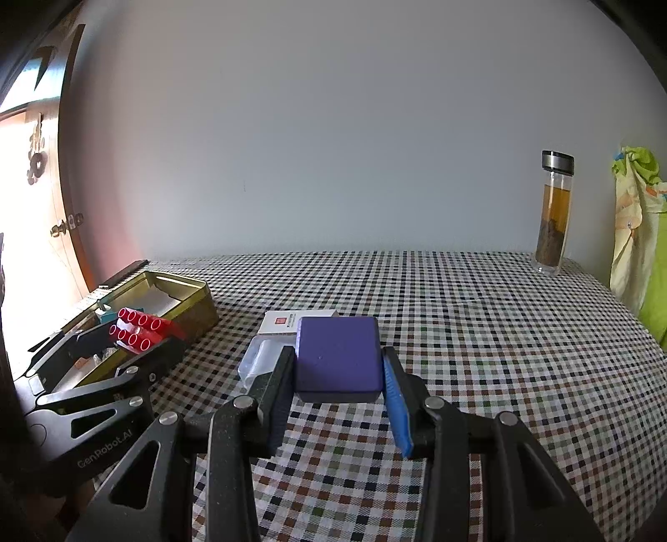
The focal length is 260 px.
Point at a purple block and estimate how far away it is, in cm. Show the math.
Pixel: (339, 360)
Edges: (296, 360), (381, 359)
Size in pixels = sqrt((381 - 296)^2 + (360 - 359)^2) = 85 px
Physical size: about 3.7 cm
Depth = focal length * physical size / size in pixels = 260 * 3.7 / 85 = 11.3 cm
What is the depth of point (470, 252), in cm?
43.6
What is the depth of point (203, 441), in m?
0.06
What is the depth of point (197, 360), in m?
0.24
